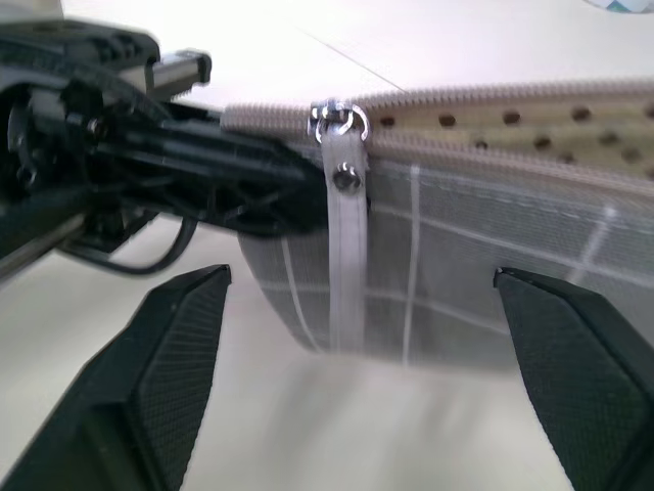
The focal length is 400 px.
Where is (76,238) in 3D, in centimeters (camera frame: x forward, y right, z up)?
(11.9, -7.3, 0.2)

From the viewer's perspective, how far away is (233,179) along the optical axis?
0.331 feet

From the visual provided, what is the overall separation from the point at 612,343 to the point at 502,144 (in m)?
0.05

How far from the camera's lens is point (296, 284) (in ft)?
0.46

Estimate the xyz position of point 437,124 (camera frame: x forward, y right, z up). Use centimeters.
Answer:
(10.0, 2.9, 3.0)

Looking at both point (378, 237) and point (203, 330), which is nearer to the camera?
point (203, 330)

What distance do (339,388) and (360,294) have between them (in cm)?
9.3

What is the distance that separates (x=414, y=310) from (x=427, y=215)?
0.04 m

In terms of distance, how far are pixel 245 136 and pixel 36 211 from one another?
0.06 metres

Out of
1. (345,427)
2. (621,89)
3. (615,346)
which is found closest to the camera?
(615,346)

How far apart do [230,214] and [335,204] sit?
0.095ft

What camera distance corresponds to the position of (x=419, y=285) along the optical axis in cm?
13.0

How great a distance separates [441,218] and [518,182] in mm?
21

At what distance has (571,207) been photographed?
0.315ft

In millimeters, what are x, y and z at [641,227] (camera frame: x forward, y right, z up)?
(96, 77, 4)

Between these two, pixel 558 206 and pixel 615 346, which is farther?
pixel 558 206

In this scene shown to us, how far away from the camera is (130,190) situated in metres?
0.11

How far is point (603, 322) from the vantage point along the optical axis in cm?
6.8

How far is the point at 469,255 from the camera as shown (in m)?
0.11

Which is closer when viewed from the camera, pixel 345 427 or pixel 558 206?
pixel 558 206

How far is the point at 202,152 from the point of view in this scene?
100 millimetres

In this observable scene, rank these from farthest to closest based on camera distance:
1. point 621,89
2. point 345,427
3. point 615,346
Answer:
point 345,427, point 621,89, point 615,346

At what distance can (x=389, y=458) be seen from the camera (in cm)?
17.7
